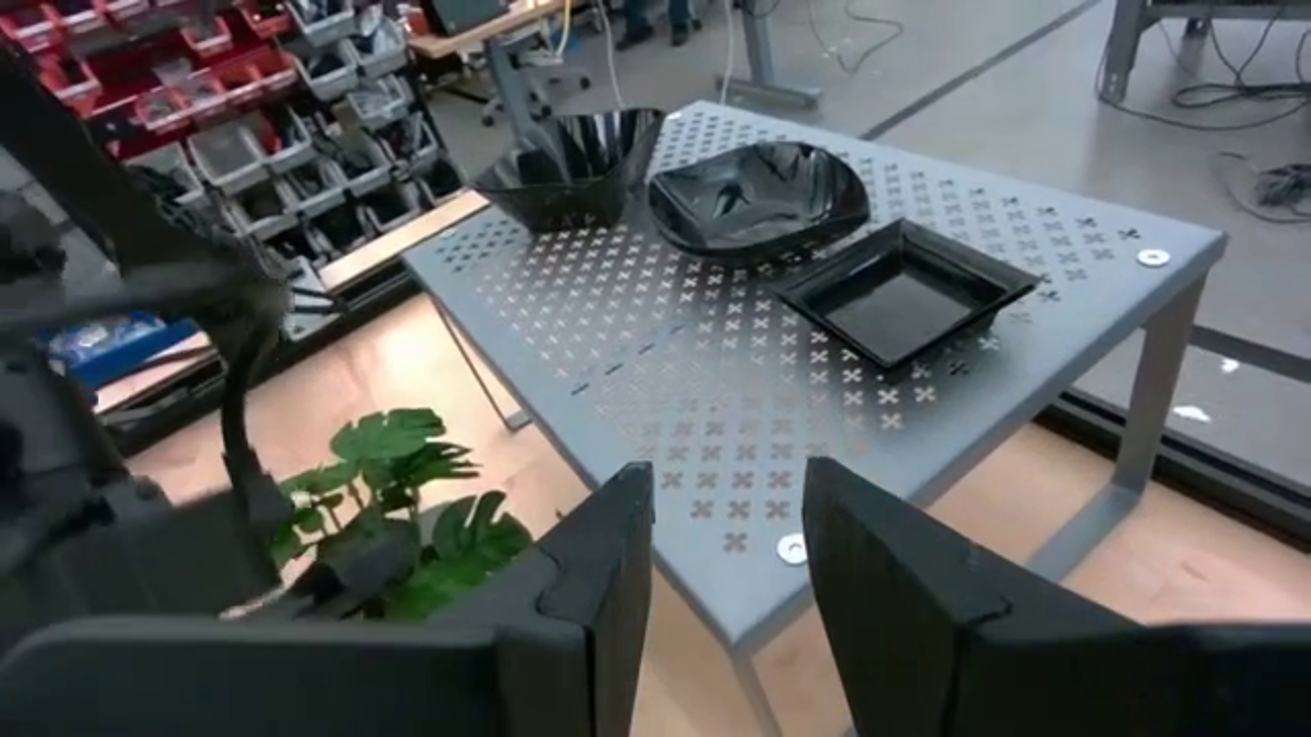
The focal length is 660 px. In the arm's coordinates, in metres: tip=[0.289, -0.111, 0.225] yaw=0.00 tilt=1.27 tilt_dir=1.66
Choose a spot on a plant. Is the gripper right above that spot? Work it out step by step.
Plant: at (394, 453)
Spot straight below the gripper: (796, 697)
Error right in the image ≈ -0.157 m
Error up in the image ≈ 0.132 m
Image right, in the arm's axes = (cos(yaw), sin(yaw)) = (cos(0.00), sin(0.00)) = (1.000, 0.000)
Image up, in the arm's axes = (-sin(yaw), cos(yaw)) = (0.000, 1.000)
Move = error right · image right + error up · image up = -0.157 · (1.000, 0.000) + 0.132 · (0.000, 1.000) = (-0.157, 0.132) m
Goal = tip + move = (0.289, -0.111) + (-0.157, 0.132) = (0.132, 0.021) m
Length of the move = √((-0.157)² + 0.132²) = 0.205 m
Lined up (within 0.02 m)? 0.205 ≥ 0.02, so no
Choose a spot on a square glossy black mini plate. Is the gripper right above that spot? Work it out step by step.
Square glossy black mini plate: at (908, 289)
Spot straight below the gripper: (796, 697)
Error right in the image ≈ 0.065 m
Error up in the image ≈ 0.131 m
Image right, in the arm's axes = (cos(yaw), sin(yaw)) = (cos(0.00), sin(0.00)) = (1.000, 0.000)
Image up, in the arm's axes = (-sin(yaw), cos(yaw)) = (0.000, 1.000)
Move = error right · image right + error up · image up = 0.065 · (1.000, 0.000) + 0.131 · (0.000, 1.000) = (0.065, 0.131) m
Goal = tip + move = (0.289, -0.111) + (0.065, 0.131) = (0.354, 0.020) m
Length of the move = √(0.065² + 0.131²) = 0.146 m
Lined up (within 0.02 m)? 0.146 ≥ 0.02, so no
